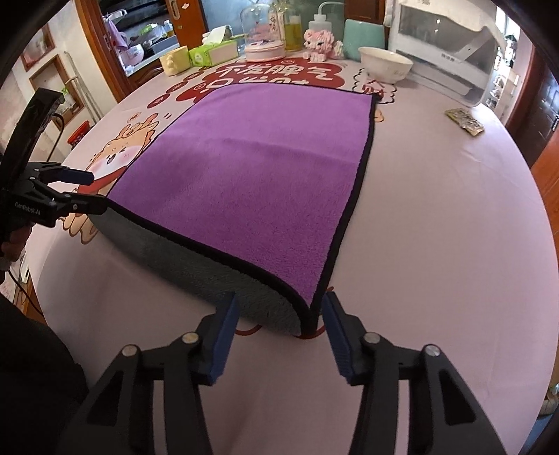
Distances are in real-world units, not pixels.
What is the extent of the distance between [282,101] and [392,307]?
0.954ft

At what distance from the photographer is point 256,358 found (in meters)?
0.131

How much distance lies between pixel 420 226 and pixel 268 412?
0.195 meters

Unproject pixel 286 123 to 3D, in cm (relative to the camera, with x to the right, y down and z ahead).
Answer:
(0.8, -14.3, 23.4)

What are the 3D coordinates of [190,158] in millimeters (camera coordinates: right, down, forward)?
(-105, -96, 222)

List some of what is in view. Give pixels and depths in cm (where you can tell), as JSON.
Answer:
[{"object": "small packet", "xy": [464, 120]}, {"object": "white bowl", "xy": [384, 64]}, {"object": "pink tablecloth", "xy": [436, 228], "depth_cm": 16.1}, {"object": "clear appliance", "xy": [450, 44]}]

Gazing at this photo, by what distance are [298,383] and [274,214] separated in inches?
5.18

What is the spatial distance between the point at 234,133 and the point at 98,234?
0.704 ft

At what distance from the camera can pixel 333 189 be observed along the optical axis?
7.21 inches

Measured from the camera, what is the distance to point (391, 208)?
6.84 inches

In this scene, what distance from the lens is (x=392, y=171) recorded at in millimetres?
193

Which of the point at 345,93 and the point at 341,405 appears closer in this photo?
the point at 341,405

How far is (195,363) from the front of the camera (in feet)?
0.217

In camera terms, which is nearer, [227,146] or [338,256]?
[338,256]

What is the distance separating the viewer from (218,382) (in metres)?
0.124

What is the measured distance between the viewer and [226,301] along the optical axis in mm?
102

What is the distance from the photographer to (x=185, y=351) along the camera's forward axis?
67 mm

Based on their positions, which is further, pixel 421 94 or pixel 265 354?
pixel 421 94
